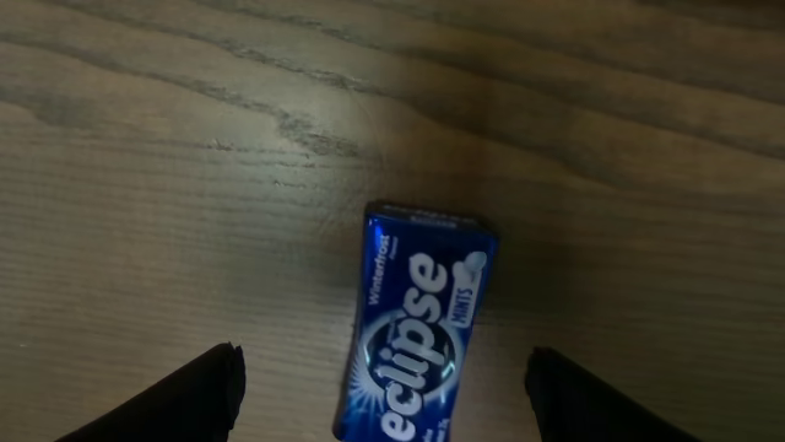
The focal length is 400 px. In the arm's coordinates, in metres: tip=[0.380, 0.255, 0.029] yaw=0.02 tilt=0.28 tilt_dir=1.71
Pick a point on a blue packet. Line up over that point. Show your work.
Blue packet: pixel (423, 321)
Where the gripper would land: (394, 321)
Gap right in the picture ≈ 0.008 m
Gap up in the picture ≈ 0.000 m
Picture right, in the arm's axes = (cos(yaw), sin(yaw)) = (cos(0.02), sin(0.02)) = (1.000, 0.020)
Picture up, in the arm's axes = (-sin(yaw), cos(yaw)) = (-0.020, 1.000)
Move = gap right × picture right + gap up × picture up = 0.008 × (1.000, 0.020) + 0.000 × (-0.020, 1.000) = (0.008, 0.000) m
Goal = tip + move = (0.380, 0.255) + (0.008, 0.000) = (0.388, 0.255) m
Length of the move = √(0.008² + 0.000²) = 0.008 m
Lined up before moving (within 0.02 m)? 0.008 < 0.02, so yes
